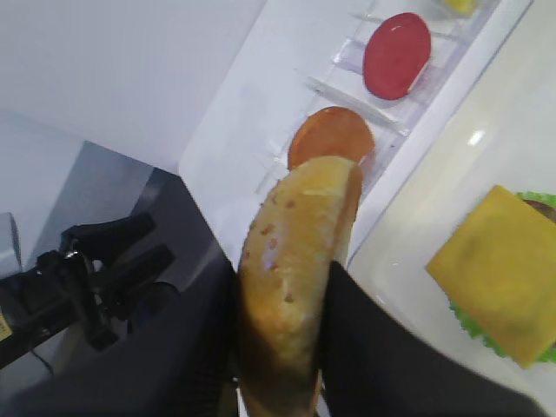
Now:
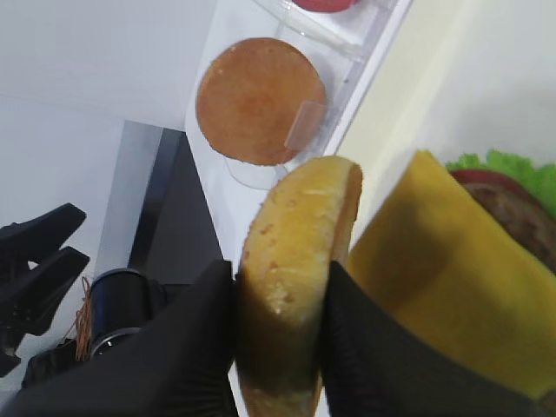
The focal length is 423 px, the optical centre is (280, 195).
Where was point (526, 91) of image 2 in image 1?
[536, 163]
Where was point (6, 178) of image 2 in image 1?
out of view
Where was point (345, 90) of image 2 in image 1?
[389, 152]
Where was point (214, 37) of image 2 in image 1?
[225, 99]
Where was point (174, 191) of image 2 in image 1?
[155, 228]
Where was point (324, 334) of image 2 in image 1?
on the gripper
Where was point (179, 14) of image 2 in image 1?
[196, 75]
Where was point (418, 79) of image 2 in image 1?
[457, 150]
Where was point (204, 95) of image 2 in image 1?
[301, 140]
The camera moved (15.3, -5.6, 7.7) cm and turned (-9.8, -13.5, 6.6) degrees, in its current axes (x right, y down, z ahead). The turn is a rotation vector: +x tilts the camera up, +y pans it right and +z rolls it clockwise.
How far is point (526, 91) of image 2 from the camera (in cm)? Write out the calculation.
Same point in image 1: (536, 163)
Lens distortion: small
With the camera's turn undone = (536, 163) rotated by (9.8, 13.5, -6.6) degrees = (701, 30)
Disparity in x = 701 − 526 = 175 px
Pixels from centre = 701 − 280 = 421 px
Depth = (focal length × move right − pixels from centre × move ahead) ÷ disparity = (423 × 15.3 − 421 × 7.7) ÷ 175 = (6471.9 − 3241.7) ÷ 175 = 3230.2 ÷ 175 = 18.5 cm
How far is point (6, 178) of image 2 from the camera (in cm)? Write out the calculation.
Same point in image 1: out of view, so can't triangulate
Depth ≈ 126.4 cm
